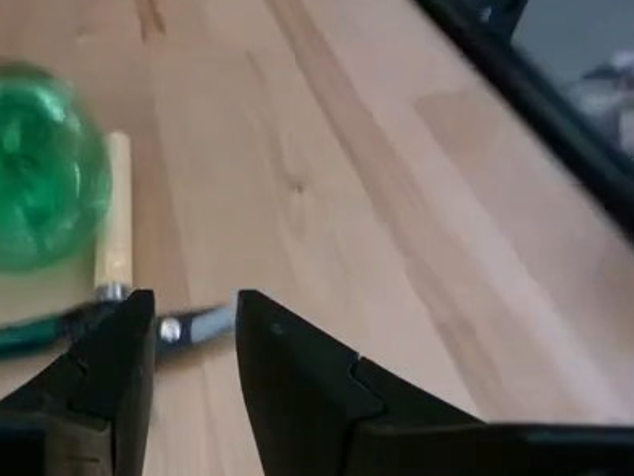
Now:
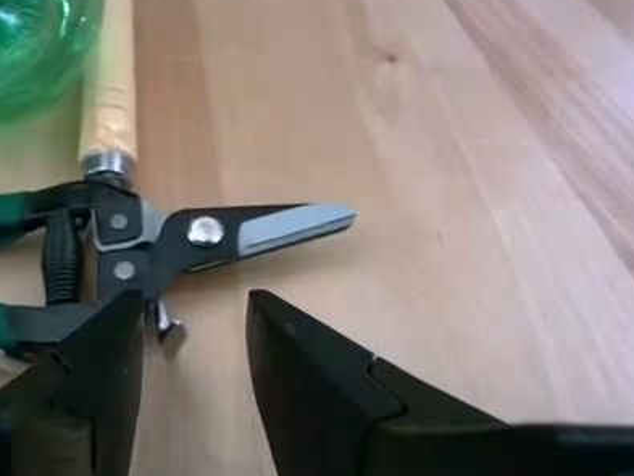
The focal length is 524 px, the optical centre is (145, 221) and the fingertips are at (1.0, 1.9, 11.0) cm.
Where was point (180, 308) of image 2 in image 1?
[164, 383]
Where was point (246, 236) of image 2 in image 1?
[195, 330]
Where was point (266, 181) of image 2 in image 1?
[218, 290]
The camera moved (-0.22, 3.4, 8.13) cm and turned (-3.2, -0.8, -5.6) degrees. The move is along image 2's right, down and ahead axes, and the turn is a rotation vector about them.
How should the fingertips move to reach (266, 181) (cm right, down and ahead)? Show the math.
In image 1: (218, 290)
Lens distortion: small
With the camera's turn undone = (218, 290) rotated by (3.2, 0.8, 5.6) degrees = (219, 268)
Parallax in y = 268 - 181 = 87 px
Pixels from centre = 268 - 221 = 47 px
Depth = (focal length * move down - pixels from centre * move ahead) / parallax = (524 * 3.4 - 47 * 8.13) / 87 = (1781.6 - 382.11) / 87 = 1399.49 / 87 = 16.1 cm
Right of the camera = (x - centre x) * depth / focal length = (266 - 145) * 16.1 / 524 = 3.7 cm
Down from the camera = (y - centre y) * depth / focal length = (181 - 221) * 16.1 / 524 = -1.2 cm
Offset = (right, down, depth) - fingertips = (3.7, -1.2, 16.1) - (1.0, 1.9, 11.0) = (2.7, -3.1, 5.1) cm
Is that point where the fingertips would close? no
